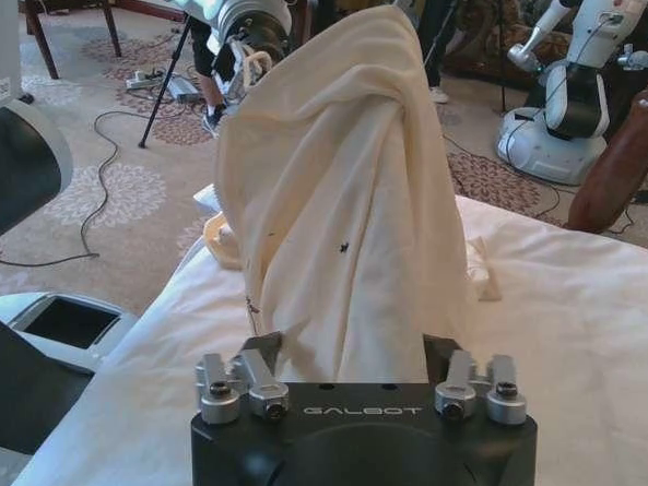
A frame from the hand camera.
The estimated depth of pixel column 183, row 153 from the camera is 1.99 m.
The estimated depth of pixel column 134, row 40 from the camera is 3.04 m.
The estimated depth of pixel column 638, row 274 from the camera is 0.69 m.
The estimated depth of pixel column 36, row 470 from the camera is 0.39 m.
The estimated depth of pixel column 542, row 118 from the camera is 2.30 m.
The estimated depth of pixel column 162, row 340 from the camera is 0.50 m.
